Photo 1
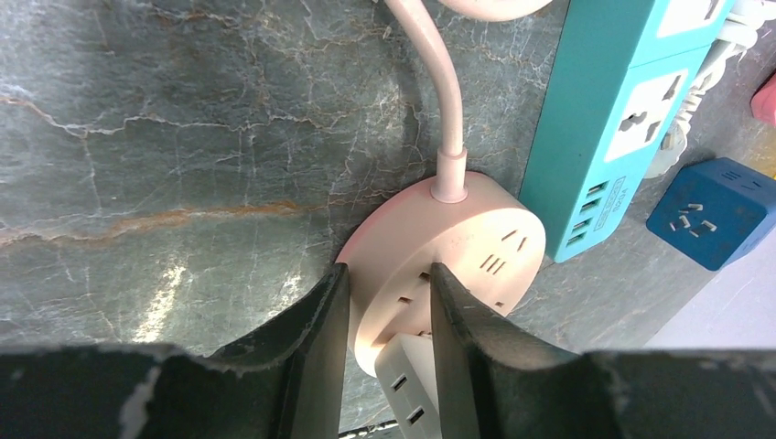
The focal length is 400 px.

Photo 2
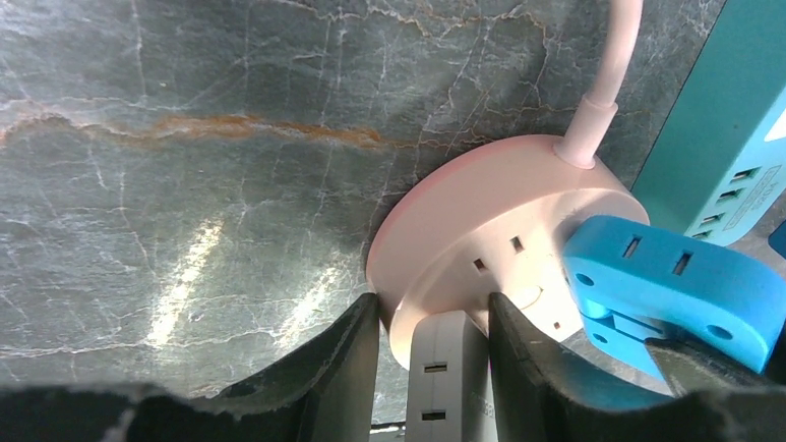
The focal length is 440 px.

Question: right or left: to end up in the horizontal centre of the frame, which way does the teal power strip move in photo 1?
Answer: left

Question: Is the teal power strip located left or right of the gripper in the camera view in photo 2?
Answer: right

